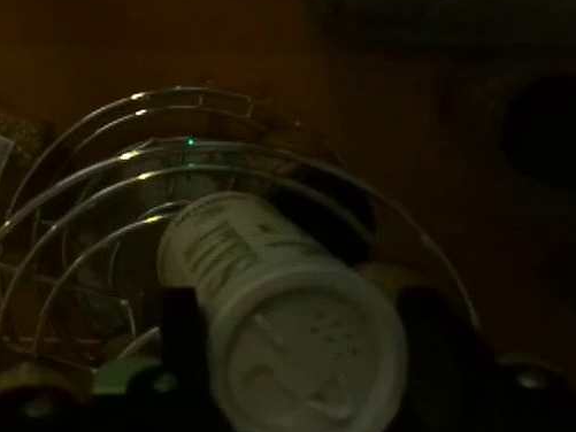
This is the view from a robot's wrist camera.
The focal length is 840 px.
| front-most of point [227, 384], point [484, 144] | Point [227, 384] |
| point [281, 77] z distance from camera | 41.5 centimeters |
| farther from viewpoint point [504, 82] vs point [305, 390] | Point [504, 82] |
